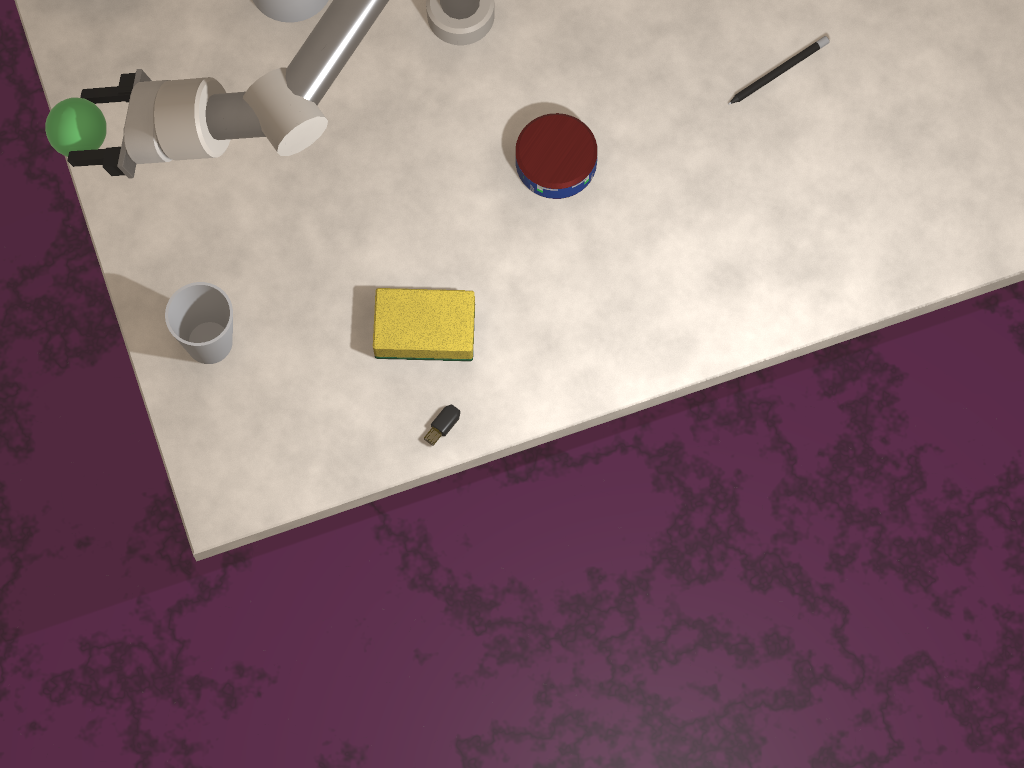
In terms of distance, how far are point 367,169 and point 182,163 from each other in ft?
0.635

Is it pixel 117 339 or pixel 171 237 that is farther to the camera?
pixel 117 339

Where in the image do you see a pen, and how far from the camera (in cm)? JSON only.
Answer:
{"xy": [780, 70], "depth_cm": 263.8}

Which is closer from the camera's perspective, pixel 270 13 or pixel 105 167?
pixel 105 167

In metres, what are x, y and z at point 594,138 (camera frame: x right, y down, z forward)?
(0.085, -0.253, 2.590)

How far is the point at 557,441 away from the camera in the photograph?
3.336 metres

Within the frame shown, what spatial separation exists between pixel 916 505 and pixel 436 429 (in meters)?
1.006

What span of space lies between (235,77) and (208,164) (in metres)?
0.103

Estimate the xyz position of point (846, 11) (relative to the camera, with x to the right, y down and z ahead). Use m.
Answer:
(0.356, -0.396, 2.669)

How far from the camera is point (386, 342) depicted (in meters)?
2.518

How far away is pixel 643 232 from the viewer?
2.590 m

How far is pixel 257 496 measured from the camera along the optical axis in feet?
8.215

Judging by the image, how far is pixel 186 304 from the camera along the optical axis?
2.510 m

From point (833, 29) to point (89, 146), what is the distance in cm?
81.7

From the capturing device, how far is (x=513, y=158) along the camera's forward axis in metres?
2.618

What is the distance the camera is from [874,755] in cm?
320.0

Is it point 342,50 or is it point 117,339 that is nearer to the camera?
point 342,50

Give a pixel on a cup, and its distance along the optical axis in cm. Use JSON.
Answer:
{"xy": [201, 321], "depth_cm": 255.4}

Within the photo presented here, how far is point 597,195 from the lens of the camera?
2604mm
